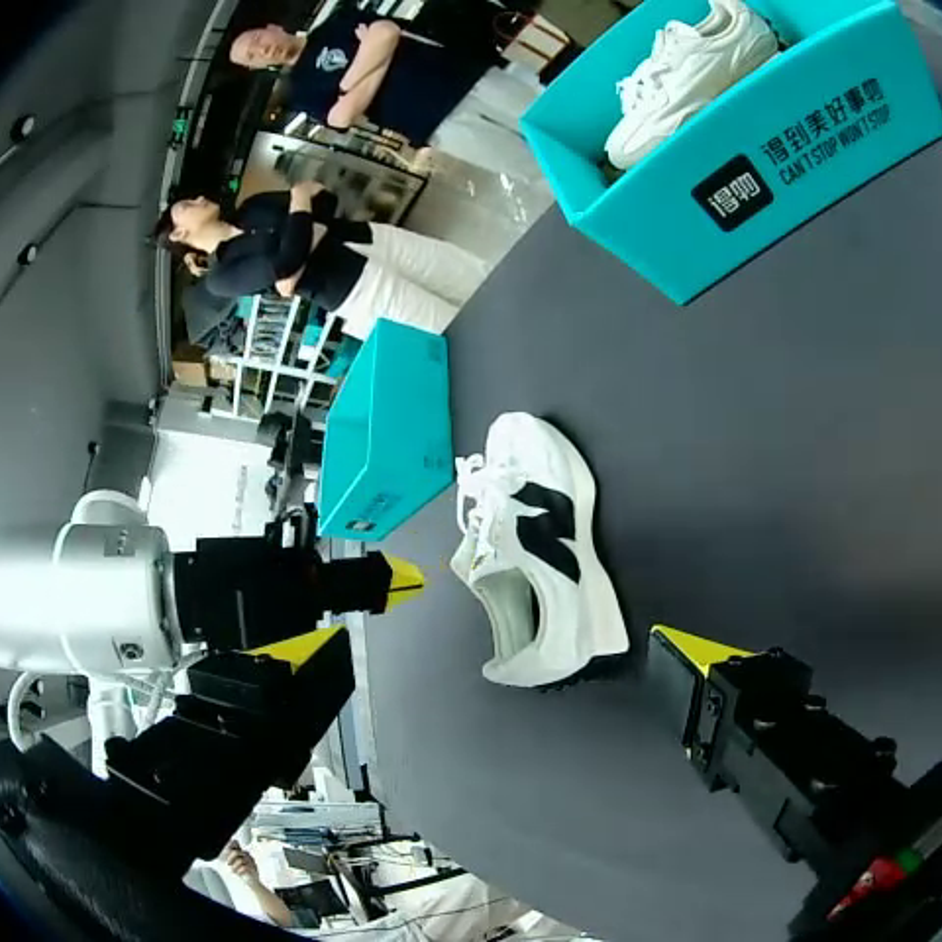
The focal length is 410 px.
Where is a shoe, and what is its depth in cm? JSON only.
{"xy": [524, 548], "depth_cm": 33.9}
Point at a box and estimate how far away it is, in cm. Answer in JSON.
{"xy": [389, 430], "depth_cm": 59.7}
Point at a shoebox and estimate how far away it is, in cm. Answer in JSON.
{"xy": [756, 177], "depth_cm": 19.3}
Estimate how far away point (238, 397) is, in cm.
403.0
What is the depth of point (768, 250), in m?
0.255
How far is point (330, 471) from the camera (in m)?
0.890
